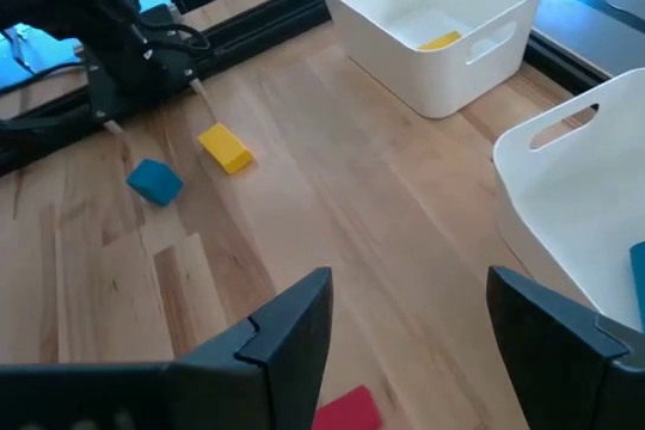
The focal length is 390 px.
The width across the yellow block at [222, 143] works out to 3.0 centimetres.
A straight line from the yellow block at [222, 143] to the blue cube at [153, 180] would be 7.3 centimetres long.
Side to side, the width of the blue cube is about 4.2 centimetres.
